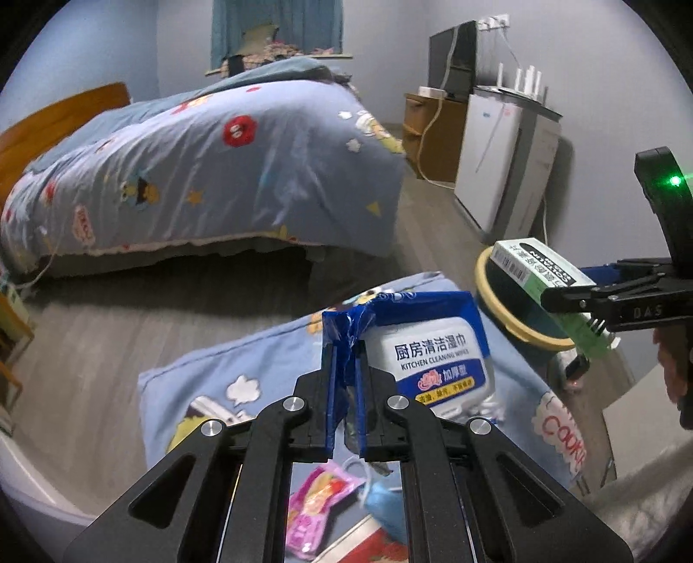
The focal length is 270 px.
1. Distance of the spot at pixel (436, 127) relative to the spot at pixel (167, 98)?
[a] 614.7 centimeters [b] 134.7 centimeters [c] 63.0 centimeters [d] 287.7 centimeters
[b] 134.7 centimeters
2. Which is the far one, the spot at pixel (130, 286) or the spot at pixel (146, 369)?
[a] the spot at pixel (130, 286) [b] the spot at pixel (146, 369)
[a] the spot at pixel (130, 286)
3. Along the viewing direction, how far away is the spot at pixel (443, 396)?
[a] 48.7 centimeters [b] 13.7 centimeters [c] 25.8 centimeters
[b] 13.7 centimeters
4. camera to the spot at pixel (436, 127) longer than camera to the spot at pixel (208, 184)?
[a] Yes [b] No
[a] Yes
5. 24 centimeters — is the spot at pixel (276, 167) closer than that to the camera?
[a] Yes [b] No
[b] No
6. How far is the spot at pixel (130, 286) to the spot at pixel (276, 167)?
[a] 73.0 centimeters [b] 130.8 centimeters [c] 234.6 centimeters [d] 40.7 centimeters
[a] 73.0 centimeters
